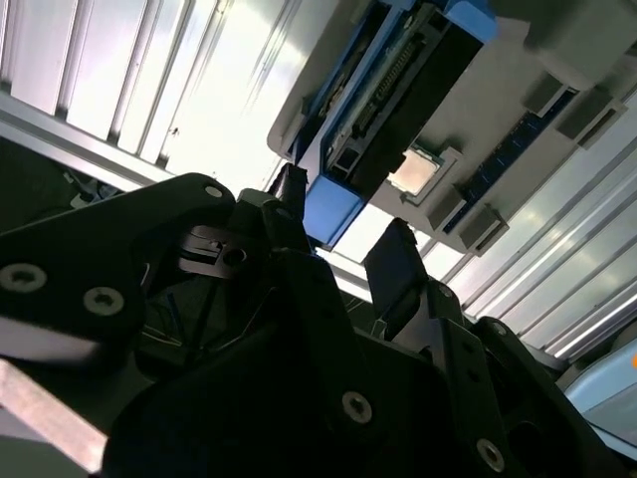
* **the surface at (373, 155) depth from viewpoint (cm):** 15.2
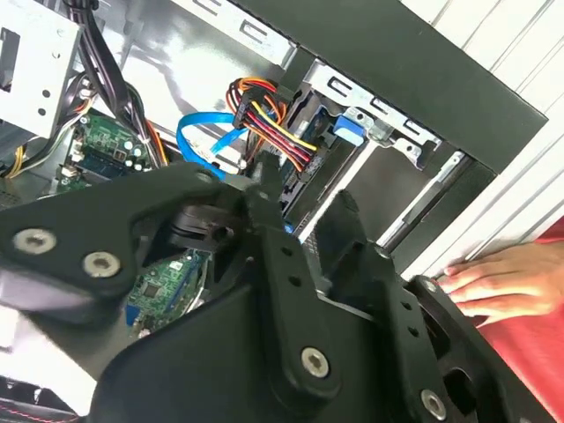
* **the surface at (129, 233) depth from viewpoint (cm):** 7.8
